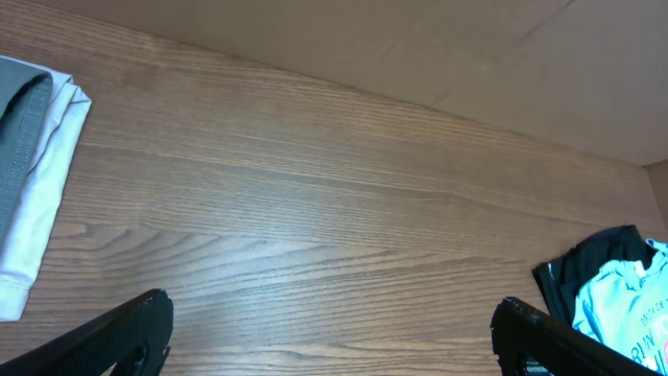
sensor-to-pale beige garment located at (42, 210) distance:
33 cm
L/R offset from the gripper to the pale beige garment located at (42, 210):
28 cm to the left
